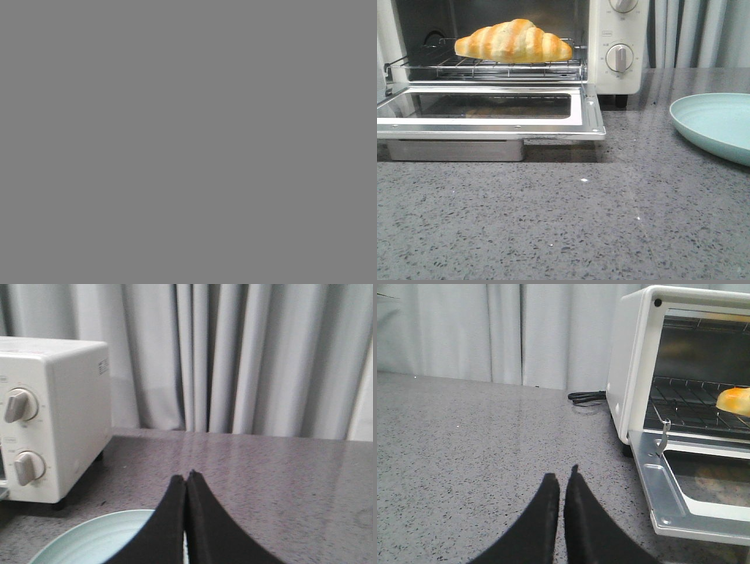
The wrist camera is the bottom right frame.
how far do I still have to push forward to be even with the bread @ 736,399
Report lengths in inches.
8 inches.
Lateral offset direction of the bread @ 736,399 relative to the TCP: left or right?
Right.
